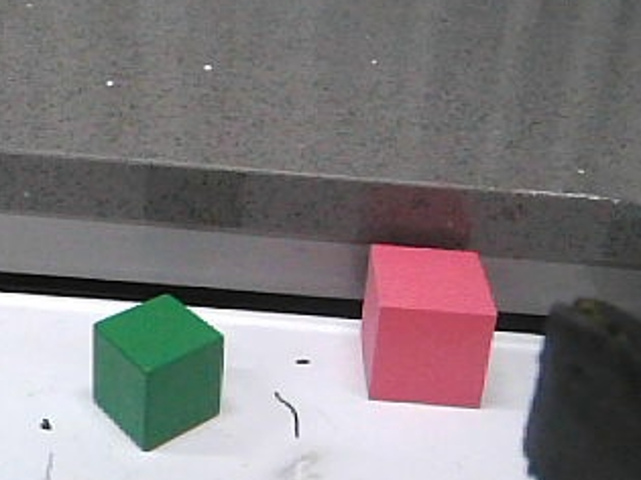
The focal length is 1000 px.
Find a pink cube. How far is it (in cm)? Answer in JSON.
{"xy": [430, 306], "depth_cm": 50.7}
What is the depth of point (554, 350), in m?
0.098
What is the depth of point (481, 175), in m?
0.566
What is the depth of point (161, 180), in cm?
56.7
